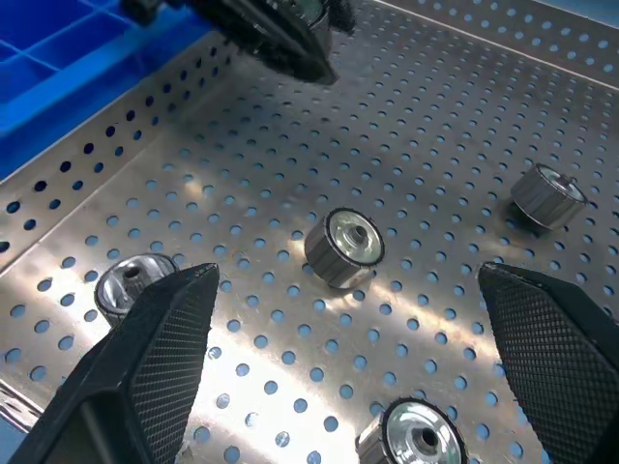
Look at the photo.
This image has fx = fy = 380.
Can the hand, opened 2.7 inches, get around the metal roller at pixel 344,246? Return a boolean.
True
